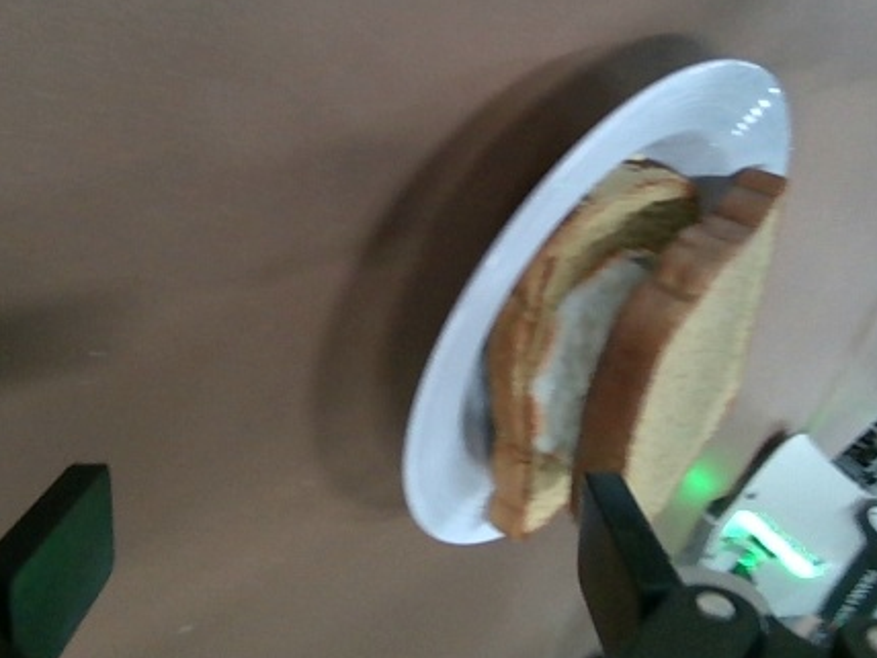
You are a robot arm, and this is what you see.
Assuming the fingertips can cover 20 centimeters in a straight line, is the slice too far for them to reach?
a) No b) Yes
a)
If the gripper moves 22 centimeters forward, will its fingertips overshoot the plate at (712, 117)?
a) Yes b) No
a)
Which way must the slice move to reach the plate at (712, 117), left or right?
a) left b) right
b)
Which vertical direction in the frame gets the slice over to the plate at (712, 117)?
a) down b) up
b)
